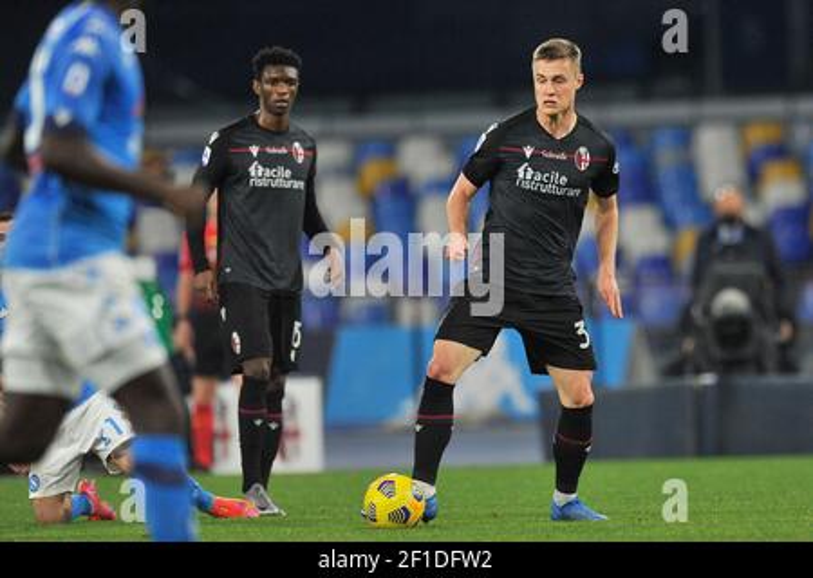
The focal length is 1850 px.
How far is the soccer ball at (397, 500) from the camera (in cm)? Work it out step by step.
Endpoints: (362, 502), (425, 501)
True span: about 28.4 cm
Span in the image = sqrt((425 - 362)^2 + (502 - 501)^2) = 63 px
Distance from the camera = focal length * true span / span in the image = 1850 * 28.4 / 63 = 834.0 cm
